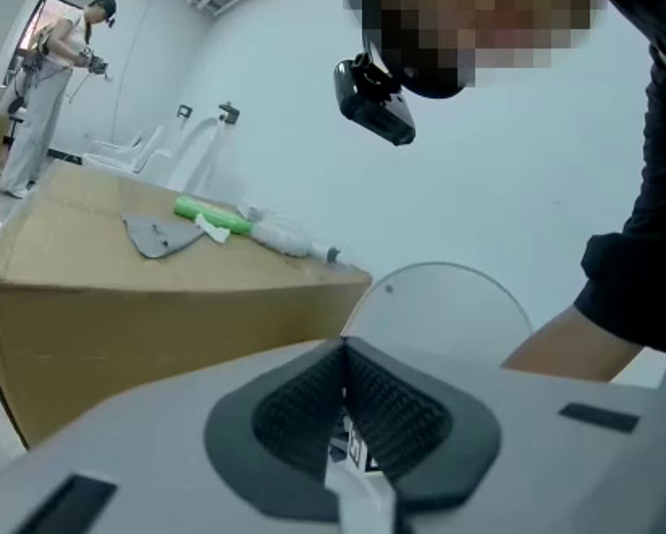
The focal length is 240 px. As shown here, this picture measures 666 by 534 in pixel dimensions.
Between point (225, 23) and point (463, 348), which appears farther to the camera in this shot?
point (225, 23)

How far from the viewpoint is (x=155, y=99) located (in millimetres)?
2180

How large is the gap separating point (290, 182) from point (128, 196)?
63.4 centimetres

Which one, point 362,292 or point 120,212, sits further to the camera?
point 362,292

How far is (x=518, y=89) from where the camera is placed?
47.0 cm

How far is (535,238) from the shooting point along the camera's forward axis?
1.600 ft

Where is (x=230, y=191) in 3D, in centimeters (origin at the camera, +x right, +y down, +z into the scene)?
(-58.8, -41.1, 127.0)

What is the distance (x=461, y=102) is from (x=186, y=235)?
32.76 inches

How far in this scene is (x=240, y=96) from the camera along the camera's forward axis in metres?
1.35

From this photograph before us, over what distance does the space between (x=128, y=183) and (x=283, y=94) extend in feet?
3.01

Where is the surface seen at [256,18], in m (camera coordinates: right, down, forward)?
(-0.713, -2.146, 1.397)

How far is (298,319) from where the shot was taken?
541 mm

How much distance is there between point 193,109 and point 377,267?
248.2 centimetres

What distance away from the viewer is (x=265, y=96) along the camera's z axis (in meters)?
1.17

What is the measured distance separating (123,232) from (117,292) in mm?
180

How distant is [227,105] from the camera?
129.6 centimetres

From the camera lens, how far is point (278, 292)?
45.7 cm

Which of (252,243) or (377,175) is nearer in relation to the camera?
(252,243)

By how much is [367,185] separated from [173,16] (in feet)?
12.30

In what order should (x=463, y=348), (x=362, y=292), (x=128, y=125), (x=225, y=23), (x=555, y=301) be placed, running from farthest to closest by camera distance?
(x=128, y=125) > (x=225, y=23) > (x=362, y=292) > (x=555, y=301) > (x=463, y=348)

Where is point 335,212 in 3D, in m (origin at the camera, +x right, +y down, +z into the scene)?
(0.008, -0.190, 0.837)

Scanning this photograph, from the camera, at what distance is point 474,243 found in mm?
577

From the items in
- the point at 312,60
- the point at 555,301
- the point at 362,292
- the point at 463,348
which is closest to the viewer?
the point at 463,348
